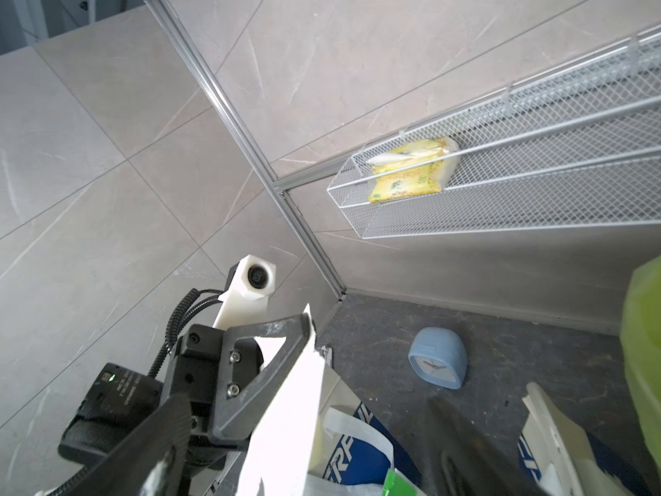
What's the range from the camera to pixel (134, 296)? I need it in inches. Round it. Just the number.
24
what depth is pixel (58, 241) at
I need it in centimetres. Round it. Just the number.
53
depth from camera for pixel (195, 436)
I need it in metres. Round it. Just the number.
0.15
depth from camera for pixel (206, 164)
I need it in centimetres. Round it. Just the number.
74
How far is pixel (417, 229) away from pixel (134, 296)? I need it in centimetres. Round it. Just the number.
64
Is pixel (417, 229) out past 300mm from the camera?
yep
